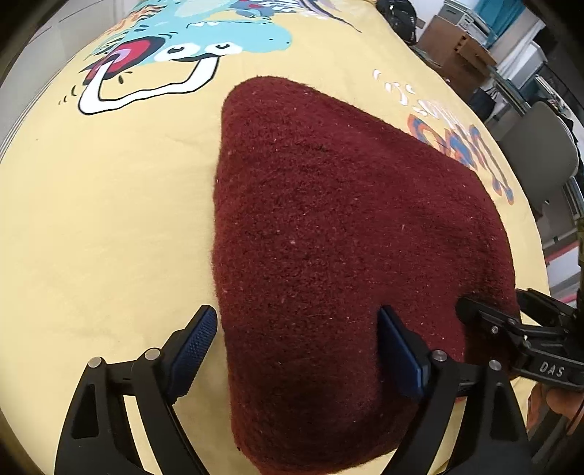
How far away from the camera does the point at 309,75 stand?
0.864 ft

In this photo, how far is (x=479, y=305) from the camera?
110 mm

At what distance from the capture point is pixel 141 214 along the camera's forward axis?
0.502ft

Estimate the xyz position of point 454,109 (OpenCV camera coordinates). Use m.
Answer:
(0.440, -0.380, 0.413)

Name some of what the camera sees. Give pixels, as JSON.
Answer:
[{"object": "folded maroon garment", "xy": [328, 219]}]

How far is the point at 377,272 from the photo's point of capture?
4.21 inches

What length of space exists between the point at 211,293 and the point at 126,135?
0.20 m

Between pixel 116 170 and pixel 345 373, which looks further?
pixel 116 170

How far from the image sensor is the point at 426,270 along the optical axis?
118 millimetres

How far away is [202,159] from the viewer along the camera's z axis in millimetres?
180

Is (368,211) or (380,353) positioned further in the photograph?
(368,211)

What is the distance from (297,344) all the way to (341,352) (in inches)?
0.79

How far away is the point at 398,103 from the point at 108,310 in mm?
464

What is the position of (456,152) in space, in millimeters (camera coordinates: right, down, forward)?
(281, -163, 289)

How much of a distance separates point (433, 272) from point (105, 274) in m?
0.23

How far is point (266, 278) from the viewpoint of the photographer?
0.09 m

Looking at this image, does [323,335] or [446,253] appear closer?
[323,335]

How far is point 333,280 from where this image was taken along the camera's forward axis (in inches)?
3.86
